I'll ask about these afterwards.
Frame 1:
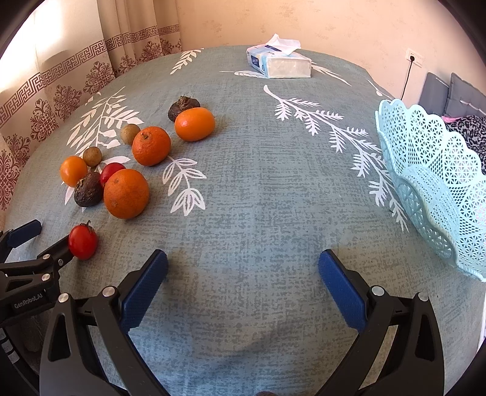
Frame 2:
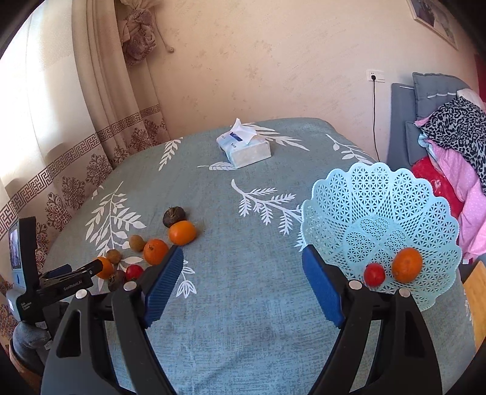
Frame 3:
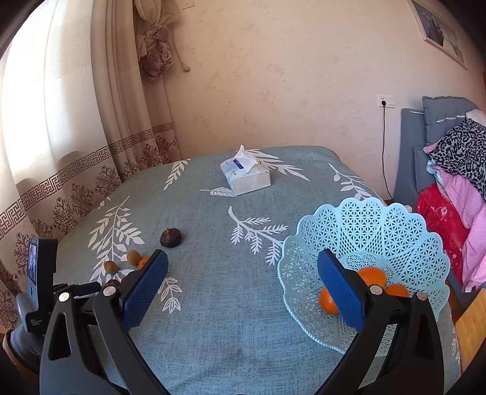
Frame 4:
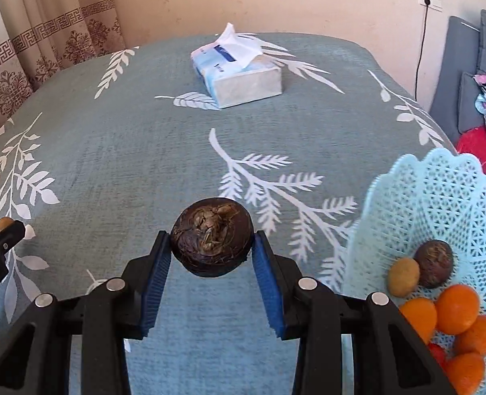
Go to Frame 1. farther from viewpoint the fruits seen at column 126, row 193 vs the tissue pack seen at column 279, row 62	The tissue pack.
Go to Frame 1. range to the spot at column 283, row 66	0.26 m.
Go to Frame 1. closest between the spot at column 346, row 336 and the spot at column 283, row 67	The spot at column 346, row 336.
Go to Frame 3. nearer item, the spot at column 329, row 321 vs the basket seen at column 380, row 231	The spot at column 329, row 321.
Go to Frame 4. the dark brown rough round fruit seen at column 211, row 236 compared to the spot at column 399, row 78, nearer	The dark brown rough round fruit seen at column 211, row 236.
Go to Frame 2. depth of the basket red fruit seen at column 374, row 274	0.15 m.
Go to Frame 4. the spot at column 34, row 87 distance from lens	0.43 m.
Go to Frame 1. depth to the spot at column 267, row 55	0.25 m.
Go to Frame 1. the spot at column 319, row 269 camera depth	0.10 m.
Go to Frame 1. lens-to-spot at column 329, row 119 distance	0.20 m.
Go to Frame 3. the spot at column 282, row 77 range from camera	0.96 m.
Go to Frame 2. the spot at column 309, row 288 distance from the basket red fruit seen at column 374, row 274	0.07 m.
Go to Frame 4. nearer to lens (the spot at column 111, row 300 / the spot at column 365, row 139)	The spot at column 111, row 300.
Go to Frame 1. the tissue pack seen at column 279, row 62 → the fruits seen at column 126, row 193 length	0.31 m.
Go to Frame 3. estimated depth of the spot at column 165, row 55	0.78 m.
